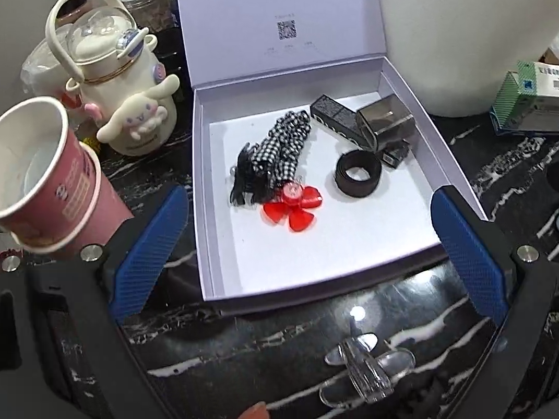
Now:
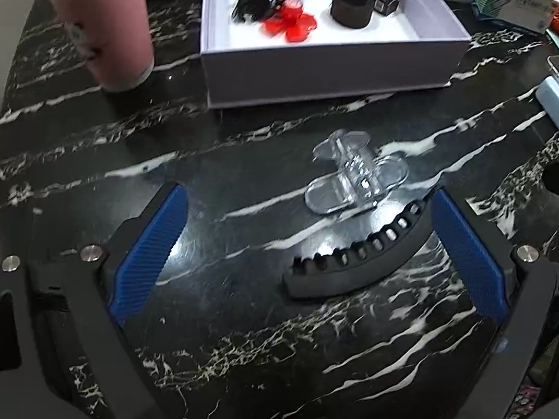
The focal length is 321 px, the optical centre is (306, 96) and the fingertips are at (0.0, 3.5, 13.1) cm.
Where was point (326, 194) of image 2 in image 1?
[339, 391]
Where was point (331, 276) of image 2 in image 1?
out of view
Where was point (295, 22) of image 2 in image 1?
[297, 208]
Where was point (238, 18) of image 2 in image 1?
[237, 201]
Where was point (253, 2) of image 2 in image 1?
[250, 182]
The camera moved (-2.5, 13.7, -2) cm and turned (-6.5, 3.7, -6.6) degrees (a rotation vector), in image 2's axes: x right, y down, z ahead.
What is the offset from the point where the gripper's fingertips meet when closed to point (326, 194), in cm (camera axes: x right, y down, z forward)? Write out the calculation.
Same point in image 1: (339, 391)
Lens distortion: too large to triangulate
Estimated depth ≈ 21.0 cm
Right of the camera ≈ 1.3 cm
Down from the camera ≈ 6.7 cm
Offset = (right, down, depth) - fingertips = (1.3, 6.7, 21.0) - (0.0, 3.5, 13.1) = (1.3, 3.2, 7.9) cm
Would closing now pinch that exact spot? no
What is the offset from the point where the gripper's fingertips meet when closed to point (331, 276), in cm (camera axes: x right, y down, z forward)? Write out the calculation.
Same point in image 1: out of view, so can't triangulate
Estimated depth ≈ 16.0 cm
Right of the camera ≈ 1.4 cm
Down from the camera ≈ 10.2 cm
Offset = (right, down, depth) - fingertips = (1.4, 10.2, 16.0) - (0.0, 3.5, 13.1) = (1.4, 6.7, 2.9) cm
Would closing now pinch that exact spot? no
